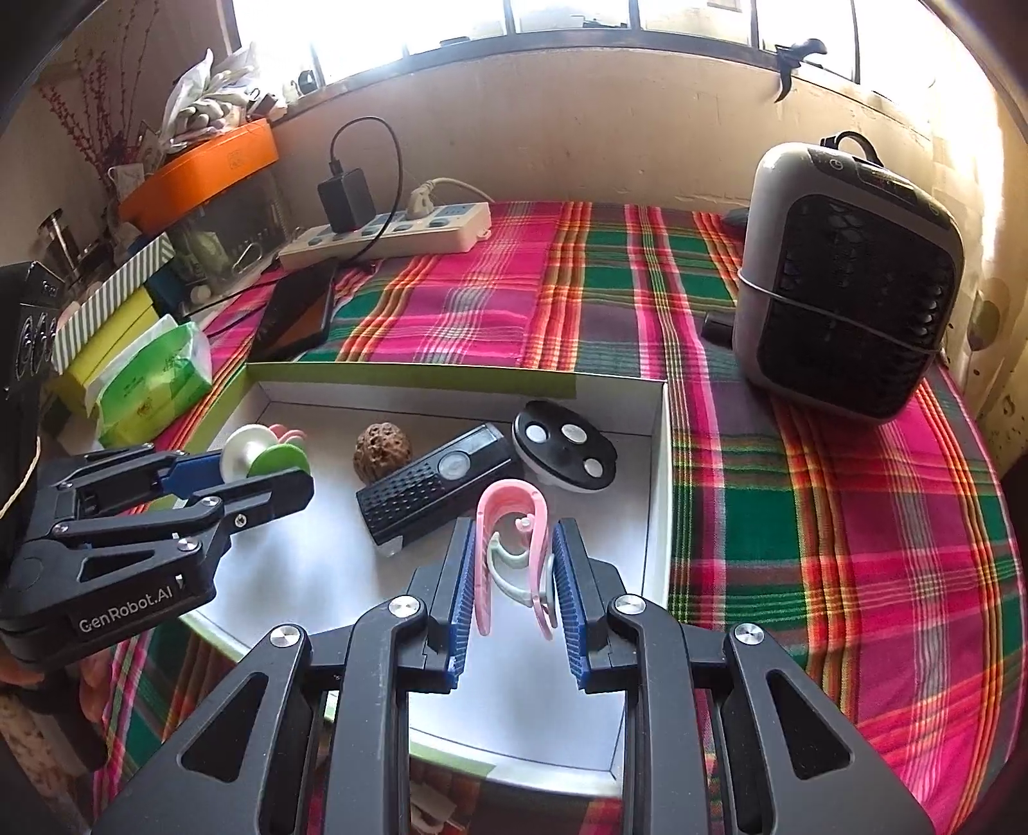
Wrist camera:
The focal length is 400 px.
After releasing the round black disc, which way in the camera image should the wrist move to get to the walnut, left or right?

left

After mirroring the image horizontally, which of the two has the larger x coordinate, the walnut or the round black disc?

the walnut

